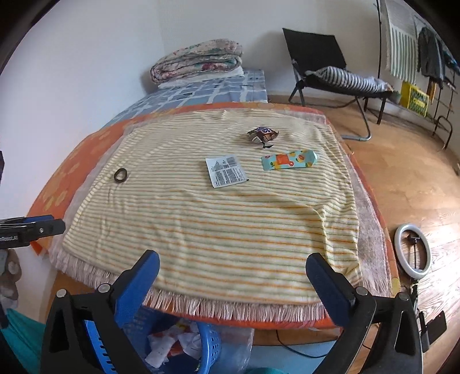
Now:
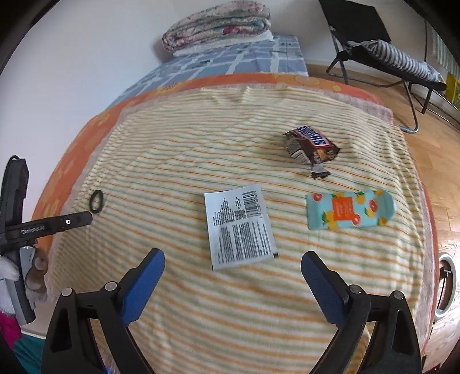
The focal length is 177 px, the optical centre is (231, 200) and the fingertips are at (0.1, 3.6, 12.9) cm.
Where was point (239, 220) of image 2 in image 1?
[225, 168]
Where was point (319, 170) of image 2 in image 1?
[267, 144]
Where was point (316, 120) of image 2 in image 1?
[268, 126]
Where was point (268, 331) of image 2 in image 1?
[251, 214]
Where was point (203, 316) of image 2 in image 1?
[209, 213]
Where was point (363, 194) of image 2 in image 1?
[294, 152]
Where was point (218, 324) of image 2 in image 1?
[219, 216]
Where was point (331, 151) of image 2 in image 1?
[273, 134]
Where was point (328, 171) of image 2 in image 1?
[272, 145]
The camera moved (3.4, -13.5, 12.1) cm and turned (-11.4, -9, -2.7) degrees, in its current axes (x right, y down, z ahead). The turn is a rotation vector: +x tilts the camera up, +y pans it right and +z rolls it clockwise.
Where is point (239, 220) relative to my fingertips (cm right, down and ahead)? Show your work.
Match in image 1: (225, 168)
Lens distortion: small
Without the rotation = (225, 168) rotated by (11.4, 9, 2.7) degrees = (256, 130)
Parallax in y = 130 - 220 = -90 px
Pixels from centre = 130 - 200 = -70 px
Depth = (focal length * move down - pixels from centre * move ahead) / parallax = (177 * (-13.5) - (-70) * 12.1) / (-90) = (-2389.5 - (-847)) / (-90) = -1542.5 / (-90) = 17.1 cm
Right of the camera = (x - centre x) * depth / focal length = (239 - 231) * 17.1 / 177 = 0.8 cm
Down from the camera = (y - centre y) * depth / focal length = (220 - 200) * 17.1 / 177 = 1.9 cm
From the fingertips = (right, down, depth) - fingertips = (0.8, 1.9, 17.1) - (0.1, 3.6, 12.9) = (0.7, -1.7, 4.2) cm
Between the fingers? no
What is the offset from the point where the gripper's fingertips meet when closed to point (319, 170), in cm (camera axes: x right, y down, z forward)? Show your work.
Match in image 1: (267, 144)
Lens distortion: significant, but it mostly cancels in the depth
Without the rotation = (267, 144) rotated by (11.4, 9, 2.7) degrees = (306, 101)
Parallax in y = 101 - 170 = -69 px
Pixels from centre = 101 - 200 = -99 px
Depth = (focal length * move down - pixels from centre * move ahead) / parallax = (177 * (-13.5) - (-99) * 12.1) / (-69) = (-2389.5 - (-1197.9)) / (-69) = -1191.6 / (-69) = 17.3 cm
Right of the camera ~ 9.6 cm
Down from the camera ~ -3.2 cm
From the fingertips = (right, down, depth) - fingertips = (9.6, -3.2, 17.3) - (0.1, 3.6, 12.9) = (9.5, -6.8, 4.4) cm
Between the fingers? no
